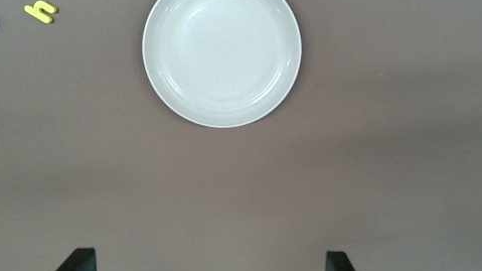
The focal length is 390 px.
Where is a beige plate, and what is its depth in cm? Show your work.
Pixel: (220, 47)
Opposite edges: (145, 73), (297, 23)
Size in the image = sqrt((297 - 145)^2 + (73 - 23)^2) = 160 px
Actual size: about 20.1 cm
Depth = focal length * actual size / size in the image = 390 * 20.1 / 160 = 49.0 cm
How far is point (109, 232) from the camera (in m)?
0.589
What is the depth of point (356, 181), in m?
0.563
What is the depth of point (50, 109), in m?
0.534
